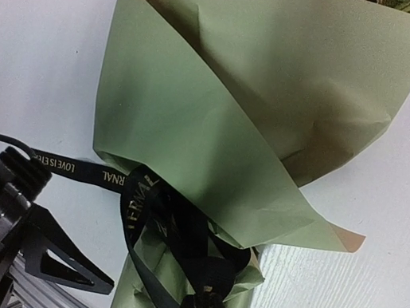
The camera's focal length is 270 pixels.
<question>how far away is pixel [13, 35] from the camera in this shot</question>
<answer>372mm</answer>
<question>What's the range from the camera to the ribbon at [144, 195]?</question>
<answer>174mm</answer>
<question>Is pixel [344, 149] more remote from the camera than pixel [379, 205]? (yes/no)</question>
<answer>no</answer>
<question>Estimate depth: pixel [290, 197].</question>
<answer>118mm</answer>
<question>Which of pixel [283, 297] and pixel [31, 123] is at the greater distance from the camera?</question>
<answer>pixel [31, 123]</answer>
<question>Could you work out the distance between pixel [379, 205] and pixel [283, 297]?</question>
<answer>124mm</answer>
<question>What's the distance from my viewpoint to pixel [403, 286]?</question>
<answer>193mm</answer>
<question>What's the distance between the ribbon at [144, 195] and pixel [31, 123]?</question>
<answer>282mm</answer>
